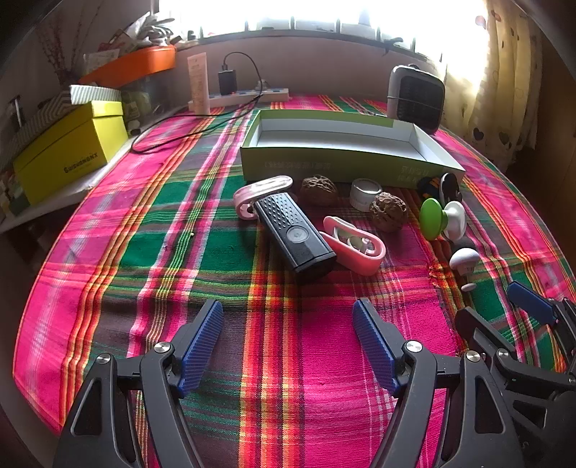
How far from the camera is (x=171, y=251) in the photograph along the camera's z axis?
15.0 cm

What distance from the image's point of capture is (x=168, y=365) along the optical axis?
0.064 m

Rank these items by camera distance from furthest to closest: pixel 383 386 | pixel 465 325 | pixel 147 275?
pixel 147 275 > pixel 465 325 > pixel 383 386

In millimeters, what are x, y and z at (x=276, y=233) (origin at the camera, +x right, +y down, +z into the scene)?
(-7, -6, 131)

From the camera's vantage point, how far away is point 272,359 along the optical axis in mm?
102

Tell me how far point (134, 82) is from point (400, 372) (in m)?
0.668

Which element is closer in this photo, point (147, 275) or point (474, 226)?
point (147, 275)

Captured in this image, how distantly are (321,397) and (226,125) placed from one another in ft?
1.275

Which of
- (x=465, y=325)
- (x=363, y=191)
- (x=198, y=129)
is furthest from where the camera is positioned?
(x=198, y=129)

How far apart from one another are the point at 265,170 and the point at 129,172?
0.208 m

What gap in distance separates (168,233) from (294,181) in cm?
12.1

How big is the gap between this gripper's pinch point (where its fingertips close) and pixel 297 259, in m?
0.030

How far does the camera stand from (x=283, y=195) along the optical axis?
15.4cm

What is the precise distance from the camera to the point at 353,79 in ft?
1.727

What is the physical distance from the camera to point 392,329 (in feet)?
0.274

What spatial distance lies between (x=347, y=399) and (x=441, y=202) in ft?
0.614

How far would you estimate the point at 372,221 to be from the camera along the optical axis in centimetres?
16.1

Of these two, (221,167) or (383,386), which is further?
(221,167)

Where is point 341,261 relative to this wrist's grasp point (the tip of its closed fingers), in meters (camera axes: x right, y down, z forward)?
(0.034, -0.024, 0.008)

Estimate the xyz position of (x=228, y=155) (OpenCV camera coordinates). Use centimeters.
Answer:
(-7.1, -10.7, 24.5)

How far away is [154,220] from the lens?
171 millimetres

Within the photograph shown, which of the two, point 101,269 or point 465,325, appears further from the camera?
point 101,269

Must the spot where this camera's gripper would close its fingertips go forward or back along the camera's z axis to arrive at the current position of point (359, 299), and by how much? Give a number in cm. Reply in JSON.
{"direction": "back", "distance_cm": 2.1}

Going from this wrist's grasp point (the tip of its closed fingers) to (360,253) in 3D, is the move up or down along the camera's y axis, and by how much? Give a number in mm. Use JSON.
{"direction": "up", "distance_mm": 30}

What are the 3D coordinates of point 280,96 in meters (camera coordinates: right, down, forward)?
(-0.018, -0.350, 0.439)

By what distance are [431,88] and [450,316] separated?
15.92 inches

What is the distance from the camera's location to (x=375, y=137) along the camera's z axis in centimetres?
29.1
